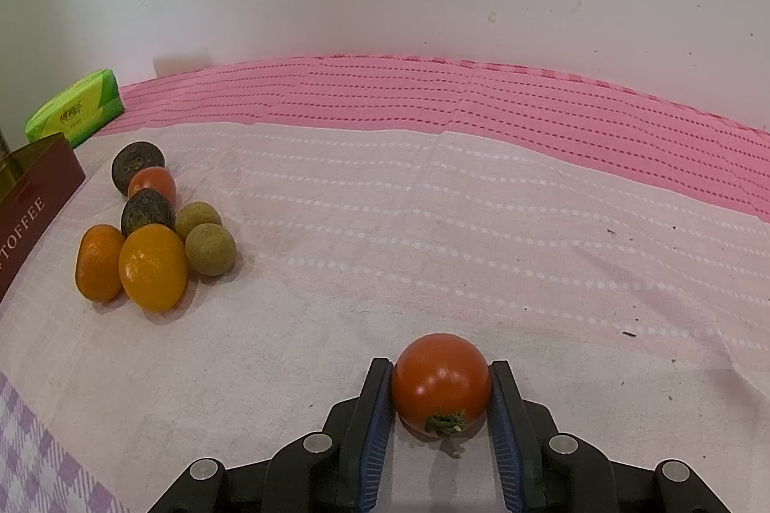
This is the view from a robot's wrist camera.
1. Which way, right or left, would the tangerine located at (151,259) travel in the picture if someone kicked it straight away from the red tomato located at (441,380)?
left
2. Counting items across the picture from one side, which side, right or left, should you count from for the tangerine located at (151,259) to be counted before the red tomato located at (441,380)?
left
3. If the camera had to face away from the dark fruit located at (148,207), which way would it rotate, right or left?
right
4. When a scanner sweeps this picture from top to bottom, does it reach the red tomato located at (441,380) later than the dark fruit located at (148,207)?
yes
